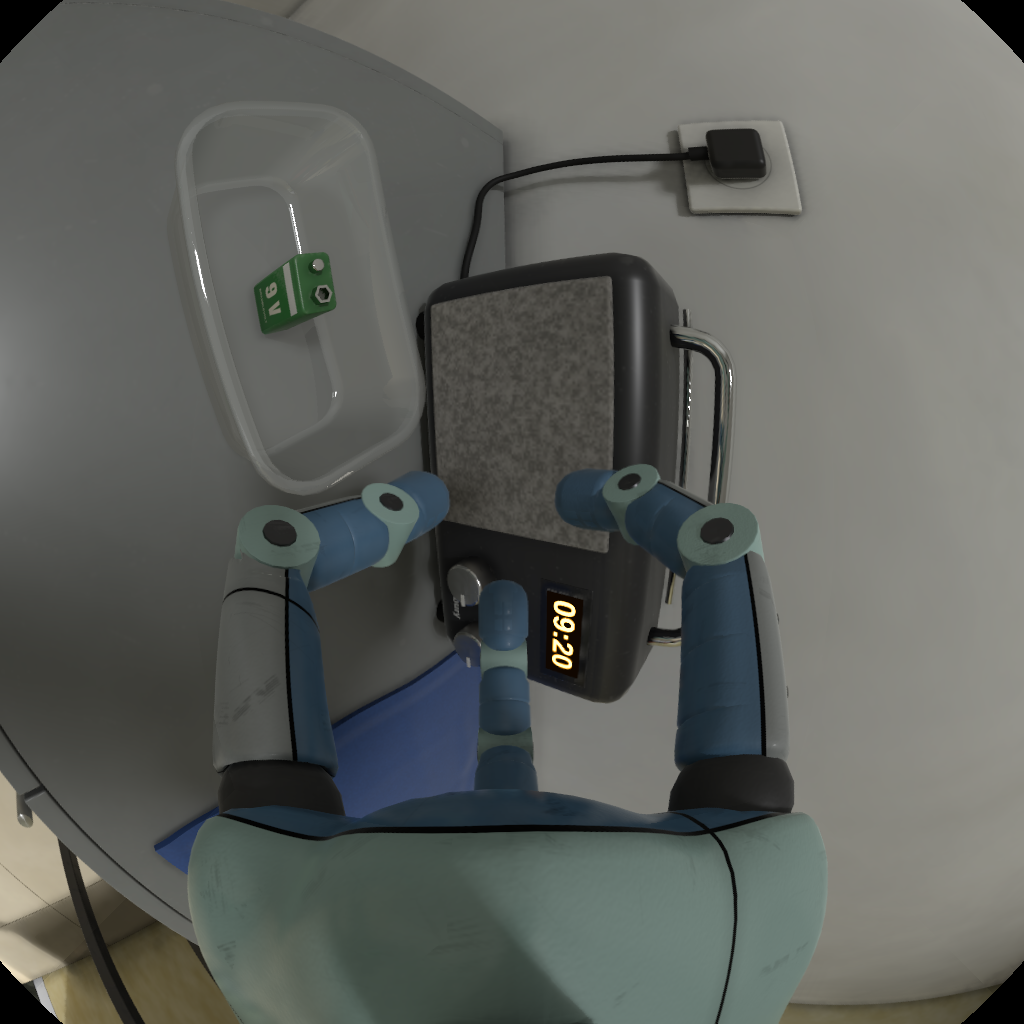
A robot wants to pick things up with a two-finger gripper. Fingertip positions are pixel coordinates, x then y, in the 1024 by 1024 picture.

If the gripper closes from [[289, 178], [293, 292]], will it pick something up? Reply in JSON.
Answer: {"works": false, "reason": "finger_hits_object"}

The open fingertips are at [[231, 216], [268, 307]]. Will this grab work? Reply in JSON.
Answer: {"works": false, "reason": "finger_hits_object"}

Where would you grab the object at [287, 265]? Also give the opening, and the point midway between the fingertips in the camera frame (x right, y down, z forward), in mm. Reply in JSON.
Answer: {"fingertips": [[271, 251], [306, 342]], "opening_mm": 48, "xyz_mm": [-100, -97, 148]}

